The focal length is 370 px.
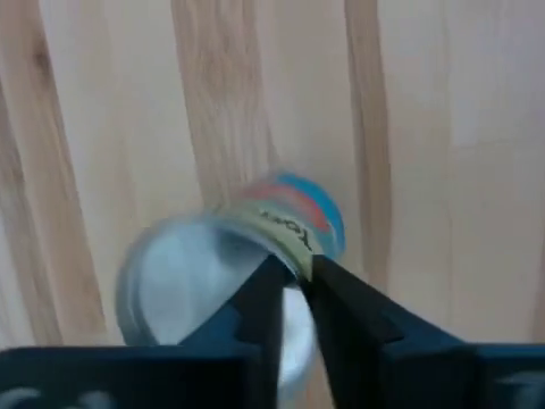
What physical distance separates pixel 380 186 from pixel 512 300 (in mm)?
82

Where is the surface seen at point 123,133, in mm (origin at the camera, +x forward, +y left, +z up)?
(215, 88, 42)

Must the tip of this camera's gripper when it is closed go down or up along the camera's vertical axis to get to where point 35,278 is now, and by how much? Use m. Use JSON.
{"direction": "down", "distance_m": 0.033}

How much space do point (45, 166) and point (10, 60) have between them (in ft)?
0.23

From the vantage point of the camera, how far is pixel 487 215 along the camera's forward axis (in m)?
0.17

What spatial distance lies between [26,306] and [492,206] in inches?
12.05

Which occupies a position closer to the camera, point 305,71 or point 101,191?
point 305,71

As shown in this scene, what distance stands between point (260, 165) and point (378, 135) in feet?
0.20

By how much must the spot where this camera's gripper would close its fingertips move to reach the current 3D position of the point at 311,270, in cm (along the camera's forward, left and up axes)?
(-1.0, -0.3, 0.2)

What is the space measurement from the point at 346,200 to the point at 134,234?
0.430 ft

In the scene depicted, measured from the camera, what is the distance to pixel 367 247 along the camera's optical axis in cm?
19.1

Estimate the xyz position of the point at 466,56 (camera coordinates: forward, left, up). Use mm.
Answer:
(163, -85, 65)

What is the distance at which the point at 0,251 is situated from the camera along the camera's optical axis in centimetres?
26.0

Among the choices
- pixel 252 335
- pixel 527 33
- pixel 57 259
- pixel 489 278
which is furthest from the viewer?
pixel 57 259

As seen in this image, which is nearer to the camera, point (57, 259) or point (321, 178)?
point (321, 178)

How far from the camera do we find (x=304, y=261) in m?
0.11

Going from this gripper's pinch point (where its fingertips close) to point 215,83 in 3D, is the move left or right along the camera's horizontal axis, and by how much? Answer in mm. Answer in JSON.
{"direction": "left", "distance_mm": 38}

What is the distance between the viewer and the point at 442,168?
0.572 feet

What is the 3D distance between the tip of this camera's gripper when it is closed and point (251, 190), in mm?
97

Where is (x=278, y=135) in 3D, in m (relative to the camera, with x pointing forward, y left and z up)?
(0.192, -0.003, 0.036)

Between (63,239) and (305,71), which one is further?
(63,239)

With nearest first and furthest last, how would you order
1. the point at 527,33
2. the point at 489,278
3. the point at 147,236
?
the point at 527,33 → the point at 489,278 → the point at 147,236

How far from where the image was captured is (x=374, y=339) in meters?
0.06

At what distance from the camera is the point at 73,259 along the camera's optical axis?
0.799 ft

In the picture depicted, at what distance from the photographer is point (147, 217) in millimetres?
222

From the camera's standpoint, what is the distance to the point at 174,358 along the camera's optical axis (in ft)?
0.12
